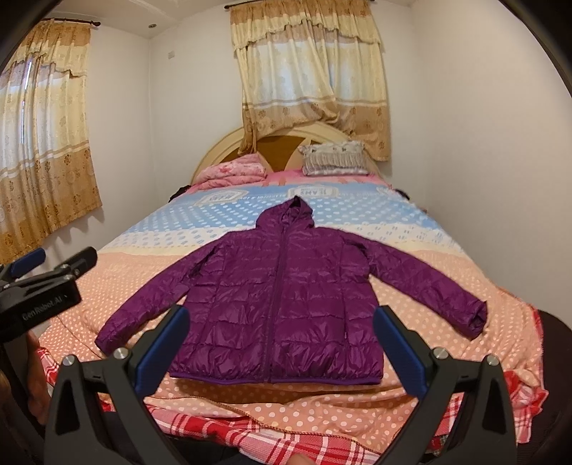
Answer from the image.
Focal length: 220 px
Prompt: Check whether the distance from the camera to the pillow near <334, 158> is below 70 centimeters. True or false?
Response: False.

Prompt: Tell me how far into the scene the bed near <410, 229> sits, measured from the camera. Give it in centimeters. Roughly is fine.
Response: 73 centimeters, roughly.

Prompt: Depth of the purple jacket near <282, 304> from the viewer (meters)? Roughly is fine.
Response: Maybe 0.43 meters.

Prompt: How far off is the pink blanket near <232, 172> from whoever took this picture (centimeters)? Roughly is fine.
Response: Roughly 170 centimeters from the viewpoint.

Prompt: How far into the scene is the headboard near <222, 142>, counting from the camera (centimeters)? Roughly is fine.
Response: It's about 204 centimeters away.

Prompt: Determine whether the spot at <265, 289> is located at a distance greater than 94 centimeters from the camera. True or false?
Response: False.

